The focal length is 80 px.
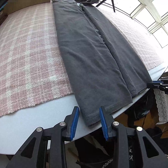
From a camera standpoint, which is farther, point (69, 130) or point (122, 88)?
point (122, 88)

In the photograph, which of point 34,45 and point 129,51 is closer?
point 34,45

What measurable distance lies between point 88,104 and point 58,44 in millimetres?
154

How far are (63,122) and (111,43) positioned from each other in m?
0.236

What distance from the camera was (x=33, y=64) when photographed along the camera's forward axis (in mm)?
144

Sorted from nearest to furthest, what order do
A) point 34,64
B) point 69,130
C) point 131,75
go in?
point 69,130
point 34,64
point 131,75

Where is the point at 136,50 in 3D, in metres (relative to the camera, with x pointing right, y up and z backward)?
(0.247, 0.164, -0.291)

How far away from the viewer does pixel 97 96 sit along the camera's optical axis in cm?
15.0

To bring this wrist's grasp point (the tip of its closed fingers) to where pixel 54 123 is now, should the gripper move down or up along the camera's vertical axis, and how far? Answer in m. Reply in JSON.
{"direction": "down", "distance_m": 0.032}

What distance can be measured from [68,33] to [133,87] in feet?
0.723

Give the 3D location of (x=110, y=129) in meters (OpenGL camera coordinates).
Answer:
(0.026, -0.046, -0.069)

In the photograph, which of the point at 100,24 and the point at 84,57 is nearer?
the point at 84,57

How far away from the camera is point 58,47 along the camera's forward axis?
172 millimetres

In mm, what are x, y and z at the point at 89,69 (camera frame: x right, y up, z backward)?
(11, 30, -161)

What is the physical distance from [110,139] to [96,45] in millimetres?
200

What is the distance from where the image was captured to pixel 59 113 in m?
0.135

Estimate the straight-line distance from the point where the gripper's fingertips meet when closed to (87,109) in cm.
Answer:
1.0

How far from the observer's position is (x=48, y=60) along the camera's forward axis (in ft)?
0.515

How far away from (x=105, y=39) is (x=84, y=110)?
20.5 cm

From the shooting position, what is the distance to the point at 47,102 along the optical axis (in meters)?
0.136

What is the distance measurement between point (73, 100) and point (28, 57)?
0.145 meters

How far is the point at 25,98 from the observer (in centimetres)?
12.2

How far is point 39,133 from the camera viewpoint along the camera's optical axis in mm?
60

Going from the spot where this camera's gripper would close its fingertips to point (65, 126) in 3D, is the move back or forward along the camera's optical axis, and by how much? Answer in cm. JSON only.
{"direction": "back", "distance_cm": 5.6}

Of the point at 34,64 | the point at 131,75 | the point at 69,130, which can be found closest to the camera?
the point at 69,130

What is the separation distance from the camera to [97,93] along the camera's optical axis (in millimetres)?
151

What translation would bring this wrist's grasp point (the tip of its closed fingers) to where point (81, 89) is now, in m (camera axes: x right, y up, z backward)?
(-0.013, 0.029, -0.015)
